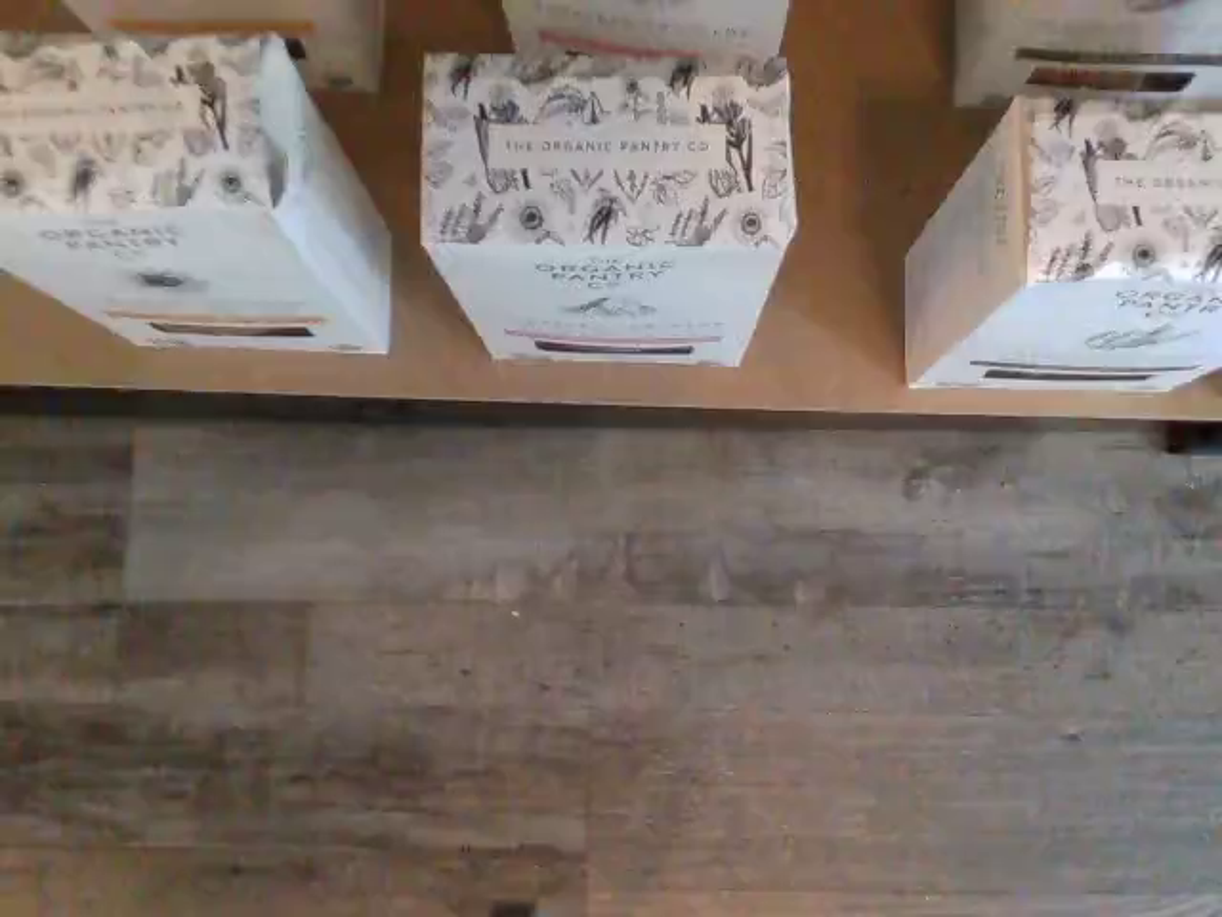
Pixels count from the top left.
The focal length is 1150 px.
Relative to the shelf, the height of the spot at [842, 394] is 0.0 cm.
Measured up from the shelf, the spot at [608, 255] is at 17.4 cm.
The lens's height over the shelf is 54.1 cm.
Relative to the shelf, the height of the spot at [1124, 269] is 18.4 cm.
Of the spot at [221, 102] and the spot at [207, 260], the spot at [221, 102] is higher.
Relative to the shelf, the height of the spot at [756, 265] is 16.3 cm.
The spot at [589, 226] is 18.2 cm above the shelf.
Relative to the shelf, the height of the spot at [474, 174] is 18.3 cm.
